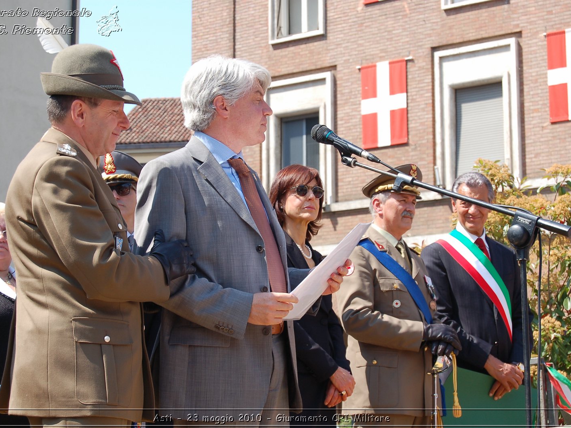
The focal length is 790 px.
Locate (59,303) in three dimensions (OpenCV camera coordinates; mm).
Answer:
(-844, 334, 2925)

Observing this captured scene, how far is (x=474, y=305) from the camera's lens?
240 inches

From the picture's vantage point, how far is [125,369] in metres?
3.00

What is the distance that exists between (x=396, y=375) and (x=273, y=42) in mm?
15619

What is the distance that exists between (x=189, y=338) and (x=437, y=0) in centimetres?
1597

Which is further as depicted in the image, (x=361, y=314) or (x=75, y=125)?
(x=361, y=314)

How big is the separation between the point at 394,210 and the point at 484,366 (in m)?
1.33

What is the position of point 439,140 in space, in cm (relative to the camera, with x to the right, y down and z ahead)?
(339, -161, 1742)

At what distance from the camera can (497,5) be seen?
17.1m

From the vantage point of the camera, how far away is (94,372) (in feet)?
9.47

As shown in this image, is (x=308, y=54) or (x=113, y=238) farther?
(x=308, y=54)

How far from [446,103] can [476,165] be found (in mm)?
6474

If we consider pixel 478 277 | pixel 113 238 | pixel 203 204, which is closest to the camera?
pixel 113 238

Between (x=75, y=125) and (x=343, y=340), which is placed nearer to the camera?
(x=75, y=125)

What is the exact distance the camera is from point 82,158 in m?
3.20

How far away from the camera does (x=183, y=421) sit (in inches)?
134

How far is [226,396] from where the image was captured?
3.42 m

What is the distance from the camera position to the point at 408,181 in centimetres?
462

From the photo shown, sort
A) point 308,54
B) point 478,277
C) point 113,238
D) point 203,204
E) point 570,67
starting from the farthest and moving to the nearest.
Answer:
point 308,54, point 570,67, point 478,277, point 203,204, point 113,238

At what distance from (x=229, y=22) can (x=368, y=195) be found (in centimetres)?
1553

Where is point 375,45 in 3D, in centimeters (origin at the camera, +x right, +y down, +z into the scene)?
(213, -398, 1862)

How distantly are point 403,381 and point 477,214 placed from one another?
183cm

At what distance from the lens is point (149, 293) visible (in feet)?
10.1
